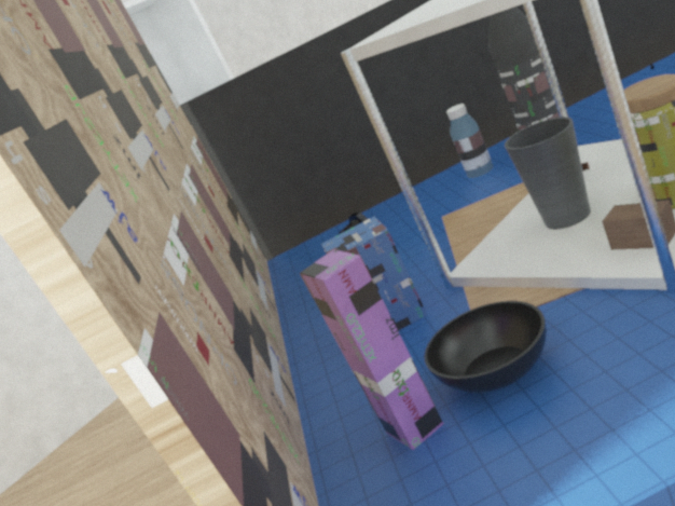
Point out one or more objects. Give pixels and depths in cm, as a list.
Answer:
- jar (669, 139): 69.2 cm
- bowl (487, 346): 67.7 cm
- box (372, 346): 56.7 cm

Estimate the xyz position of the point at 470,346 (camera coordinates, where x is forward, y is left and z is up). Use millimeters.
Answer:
(681, -134, -94)

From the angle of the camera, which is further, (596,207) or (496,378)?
(596,207)

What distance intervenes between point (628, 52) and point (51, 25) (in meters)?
1.148

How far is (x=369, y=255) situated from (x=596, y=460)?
1.150 feet

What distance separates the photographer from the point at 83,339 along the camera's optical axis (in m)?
0.344

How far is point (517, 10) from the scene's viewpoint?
1.040m

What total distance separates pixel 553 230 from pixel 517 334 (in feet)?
0.670

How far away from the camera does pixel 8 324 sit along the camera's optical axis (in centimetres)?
266.4

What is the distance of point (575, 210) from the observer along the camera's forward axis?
79.4 centimetres

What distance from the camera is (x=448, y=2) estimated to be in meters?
0.714

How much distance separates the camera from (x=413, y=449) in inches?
23.58

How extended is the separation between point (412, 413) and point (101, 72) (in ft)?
1.364

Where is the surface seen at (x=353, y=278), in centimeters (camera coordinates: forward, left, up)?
(55.1, -1.3, -2.1)

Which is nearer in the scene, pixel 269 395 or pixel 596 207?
pixel 269 395

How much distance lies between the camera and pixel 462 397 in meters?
0.634

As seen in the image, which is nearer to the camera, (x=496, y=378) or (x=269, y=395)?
(x=496, y=378)

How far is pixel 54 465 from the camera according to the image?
2624 millimetres
